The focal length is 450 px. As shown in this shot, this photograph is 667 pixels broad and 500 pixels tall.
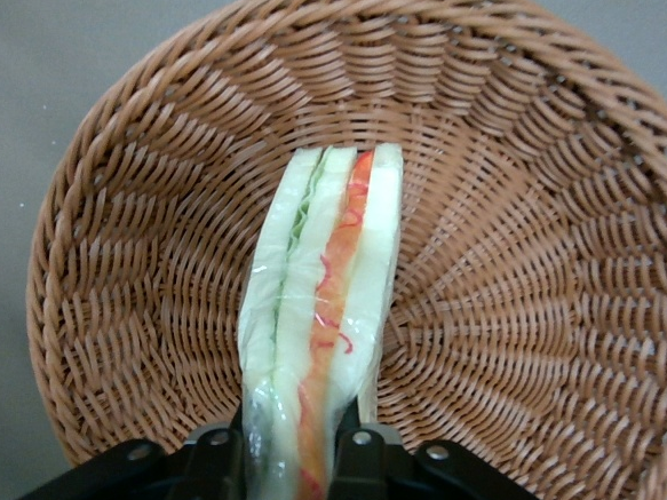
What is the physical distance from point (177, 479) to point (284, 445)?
0.105 ft

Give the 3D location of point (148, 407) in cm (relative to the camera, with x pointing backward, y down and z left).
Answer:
(-22.6, 8.1, 9.5)

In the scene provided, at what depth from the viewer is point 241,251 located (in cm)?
21.8

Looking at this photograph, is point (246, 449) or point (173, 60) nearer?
point (246, 449)

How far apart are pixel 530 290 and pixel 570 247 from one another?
0.028m

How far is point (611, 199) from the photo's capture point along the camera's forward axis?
0.185m

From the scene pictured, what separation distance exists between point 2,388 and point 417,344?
0.242 m

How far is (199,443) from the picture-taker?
4.49 inches

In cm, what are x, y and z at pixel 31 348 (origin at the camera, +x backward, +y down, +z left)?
(-19.3, 4.3, 13.2)

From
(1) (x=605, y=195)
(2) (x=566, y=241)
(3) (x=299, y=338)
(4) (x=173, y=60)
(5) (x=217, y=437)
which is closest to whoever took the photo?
(5) (x=217, y=437)

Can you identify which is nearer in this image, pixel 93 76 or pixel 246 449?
pixel 246 449

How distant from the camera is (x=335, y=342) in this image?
13.8cm

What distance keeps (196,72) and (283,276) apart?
86 mm

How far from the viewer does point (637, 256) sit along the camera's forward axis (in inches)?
7.32

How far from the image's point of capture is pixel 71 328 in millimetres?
197

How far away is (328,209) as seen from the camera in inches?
6.41

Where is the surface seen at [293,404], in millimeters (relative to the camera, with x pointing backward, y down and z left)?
(-129, 45, 12)

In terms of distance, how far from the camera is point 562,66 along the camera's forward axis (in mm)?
157

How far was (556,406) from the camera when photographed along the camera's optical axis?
228 mm

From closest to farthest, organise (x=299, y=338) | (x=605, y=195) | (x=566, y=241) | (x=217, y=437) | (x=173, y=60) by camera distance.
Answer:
(x=217, y=437)
(x=299, y=338)
(x=173, y=60)
(x=605, y=195)
(x=566, y=241)

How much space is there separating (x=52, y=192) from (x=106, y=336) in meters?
0.074

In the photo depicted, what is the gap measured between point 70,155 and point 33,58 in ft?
0.283

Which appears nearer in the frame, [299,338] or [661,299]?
[299,338]
